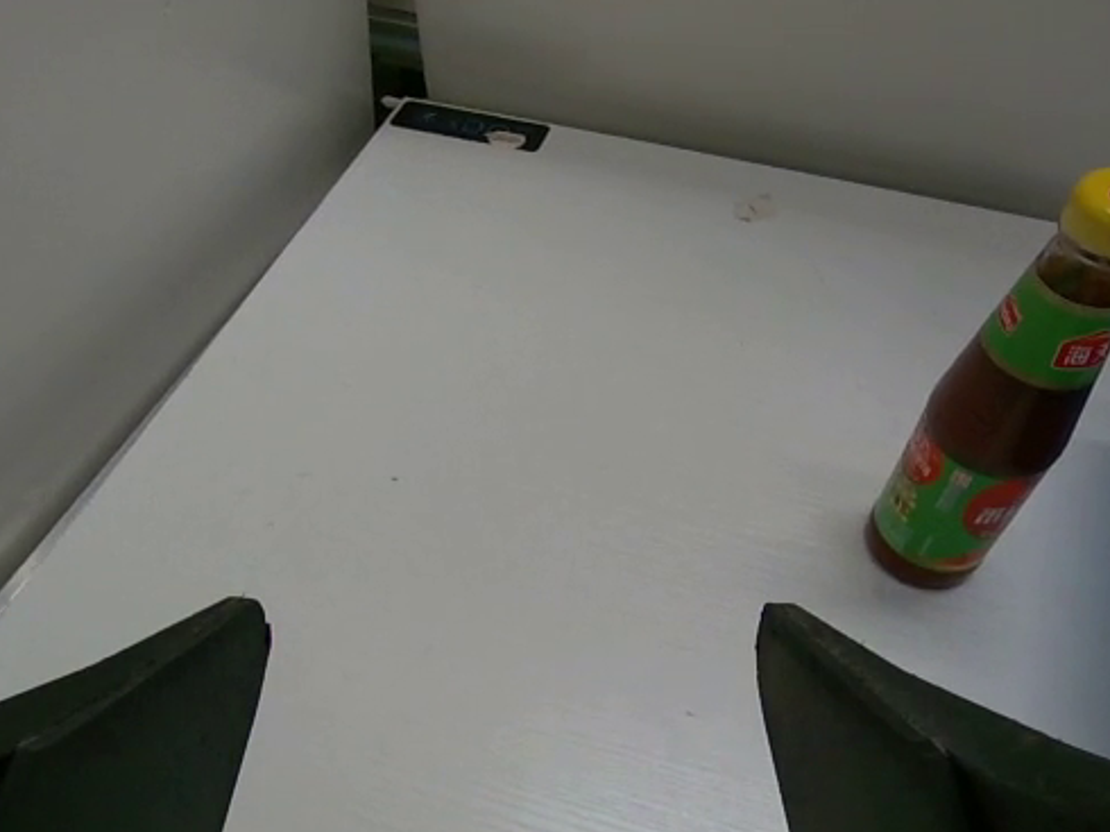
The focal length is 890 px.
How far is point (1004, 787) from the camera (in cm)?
7.1
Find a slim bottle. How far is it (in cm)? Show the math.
Pixel: (1004, 409)
Opposite edges: (975, 340), (1082, 412)
Size in pixels = √((1082 - 975)² + (412 - 340)²) = 129 px
Physical size ≈ 4.6 cm
Depth = focal length · physical size / size in pixels = 890 · 4.6 / 129 = 31.7 cm
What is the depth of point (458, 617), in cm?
39.6
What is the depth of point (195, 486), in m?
0.437
